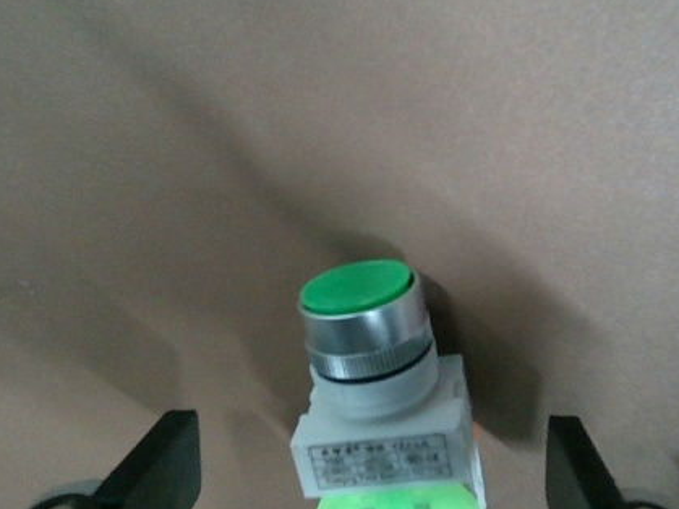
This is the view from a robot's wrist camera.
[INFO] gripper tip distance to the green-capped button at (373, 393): 4.9cm
